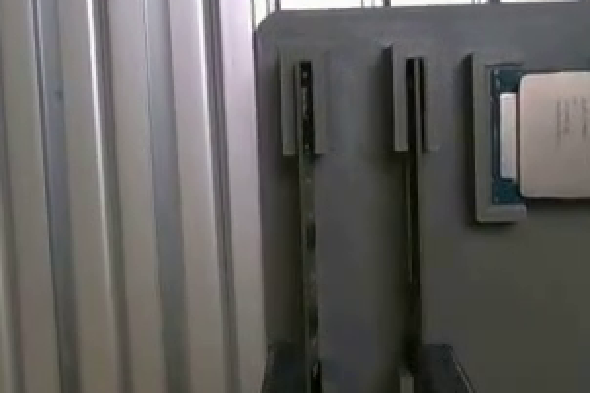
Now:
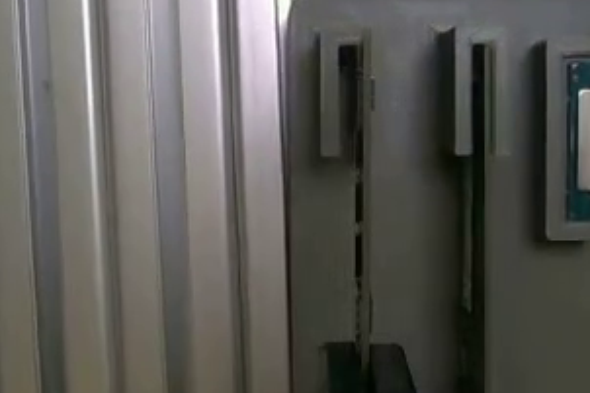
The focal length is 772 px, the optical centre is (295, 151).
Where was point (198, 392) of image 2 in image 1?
[193, 361]
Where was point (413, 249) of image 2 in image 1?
[370, 229]
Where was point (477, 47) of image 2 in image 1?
[410, 61]
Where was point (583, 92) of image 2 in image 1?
[503, 96]
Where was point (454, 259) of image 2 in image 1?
[404, 237]
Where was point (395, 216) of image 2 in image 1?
[354, 201]
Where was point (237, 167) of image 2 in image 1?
[221, 162]
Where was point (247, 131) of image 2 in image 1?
[229, 132]
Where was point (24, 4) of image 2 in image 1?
[38, 25]
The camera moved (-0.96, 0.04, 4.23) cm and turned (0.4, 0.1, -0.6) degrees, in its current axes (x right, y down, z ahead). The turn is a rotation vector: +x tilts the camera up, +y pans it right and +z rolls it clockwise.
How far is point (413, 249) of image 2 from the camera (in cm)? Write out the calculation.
Same point in image 1: (370, 229)
Lens distortion: small
Corrected for the turn = (370, 229) rotated by (-0.4, -0.1, 0.6) degrees = (368, 235)
Disparity in x = 368 − 413 = -45 px
Pixels from centre = 368 − 295 = 73 px
Depth = (focal length × move right − pixels from centre × move ahead) ÷ disparity = (772 × (-0.96) − 73 × 4.23) ÷ (-45) = (-741.12 − 308.79) ÷ (-45) = -1049.91 ÷ (-45) = 23.3 cm
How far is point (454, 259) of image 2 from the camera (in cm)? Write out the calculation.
Same point in image 1: (404, 237)
Lens distortion: small
Corrected for the turn = (404, 237) rotated by (-0.4, -0.1, 0.6) degrees = (402, 244)
Disparity in x = 402 − 454 = -52 px
Pixels from centre = 402 − 295 = 107 px
Depth = (focal length × move right − pixels from centre × move ahead) ÷ disparity = (772 × (-0.96) − 107 × 4.23) ÷ (-52) = (-741.12 − 452.61) ÷ (-52) = -1193.73 ÷ (-52) = 23.0 cm
